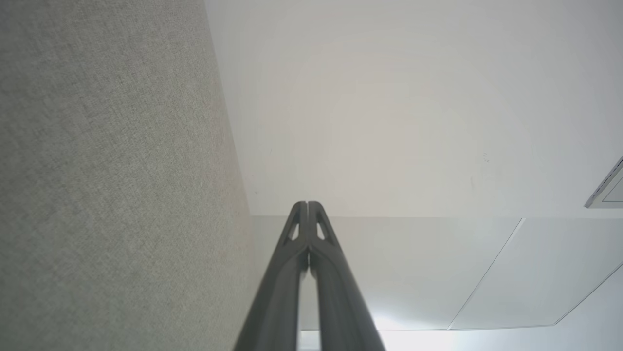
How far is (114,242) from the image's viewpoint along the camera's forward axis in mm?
152

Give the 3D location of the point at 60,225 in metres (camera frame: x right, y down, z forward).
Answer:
(-0.130, 0.029, 0.119)

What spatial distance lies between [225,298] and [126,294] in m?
0.201

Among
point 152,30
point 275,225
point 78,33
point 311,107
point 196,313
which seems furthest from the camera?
point 275,225

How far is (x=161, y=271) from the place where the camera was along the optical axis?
0.199 metres

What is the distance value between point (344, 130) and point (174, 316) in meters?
0.509

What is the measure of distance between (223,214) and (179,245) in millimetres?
112

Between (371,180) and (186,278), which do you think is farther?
(371,180)

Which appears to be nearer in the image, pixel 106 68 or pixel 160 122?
pixel 106 68

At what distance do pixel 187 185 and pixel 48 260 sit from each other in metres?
0.131

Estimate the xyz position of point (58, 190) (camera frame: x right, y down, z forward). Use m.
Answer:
(-0.130, 0.011, 0.117)

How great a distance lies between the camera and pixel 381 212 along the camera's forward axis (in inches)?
28.99

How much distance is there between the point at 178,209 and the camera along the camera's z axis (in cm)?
22.3

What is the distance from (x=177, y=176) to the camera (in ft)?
0.729

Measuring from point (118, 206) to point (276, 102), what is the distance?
482mm

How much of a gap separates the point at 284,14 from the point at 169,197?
456 millimetres

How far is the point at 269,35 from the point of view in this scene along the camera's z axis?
51.7cm

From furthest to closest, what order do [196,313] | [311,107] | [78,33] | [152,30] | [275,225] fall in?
[275,225], [311,107], [196,313], [152,30], [78,33]

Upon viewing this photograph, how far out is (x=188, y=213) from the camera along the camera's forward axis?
9.49 inches

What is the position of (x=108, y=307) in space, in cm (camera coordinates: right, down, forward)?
(-13.1, 8.9, 14.9)

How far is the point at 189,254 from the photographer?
0.243 meters

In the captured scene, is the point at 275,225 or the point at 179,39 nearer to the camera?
the point at 179,39

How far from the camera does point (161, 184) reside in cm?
19.8
